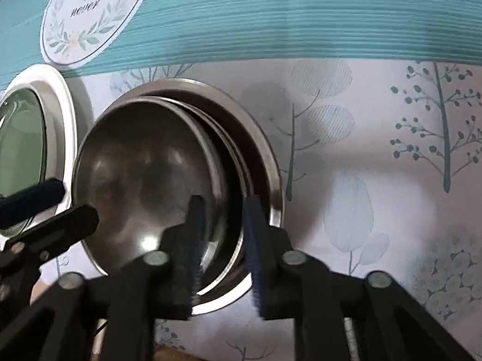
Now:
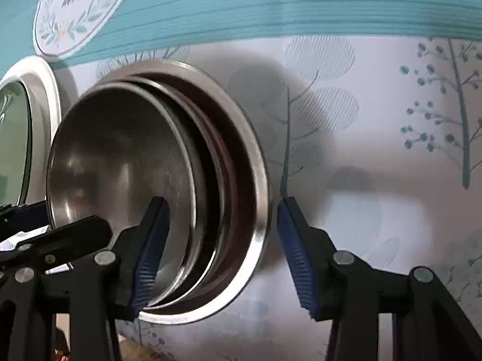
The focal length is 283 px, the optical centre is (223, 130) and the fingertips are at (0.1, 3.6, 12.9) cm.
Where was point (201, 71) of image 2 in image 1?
[216, 88]
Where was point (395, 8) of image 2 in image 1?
[389, 33]
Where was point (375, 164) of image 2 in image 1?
[368, 171]
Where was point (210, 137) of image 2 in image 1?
[232, 148]
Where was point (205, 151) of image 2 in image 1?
[229, 161]
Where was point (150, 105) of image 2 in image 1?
[178, 119]
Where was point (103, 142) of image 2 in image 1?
[128, 151]
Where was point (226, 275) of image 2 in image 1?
[242, 268]
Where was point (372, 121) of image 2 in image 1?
[366, 134]
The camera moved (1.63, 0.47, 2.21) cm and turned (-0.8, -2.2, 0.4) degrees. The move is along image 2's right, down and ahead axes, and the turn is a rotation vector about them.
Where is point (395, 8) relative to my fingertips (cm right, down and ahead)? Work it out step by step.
Match in image 1: (389, 33)
Lens distortion: too large to triangulate
Estimated depth: about 14.5 cm
Right of the camera: about 11.2 cm
Down from the camera: about -7.9 cm
Offset = (right, down, depth) - fingertips = (11.2, -7.9, 14.5) - (0.1, 3.6, 12.9) = (11.1, -11.5, 1.6) cm
Would closing now pinch that exact spot? no
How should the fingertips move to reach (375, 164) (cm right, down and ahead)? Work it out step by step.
Match in image 1: (368, 171)
Lens distortion: too large to triangulate
Estimated depth: about 14.3 cm
Right of the camera: about 8.7 cm
Down from the camera: about 1.9 cm
Offset = (right, down, depth) - fingertips = (8.7, 1.9, 14.3) - (0.1, 3.6, 12.9) = (8.6, -1.7, 1.4) cm
Would closing now pinch that exact spot? no
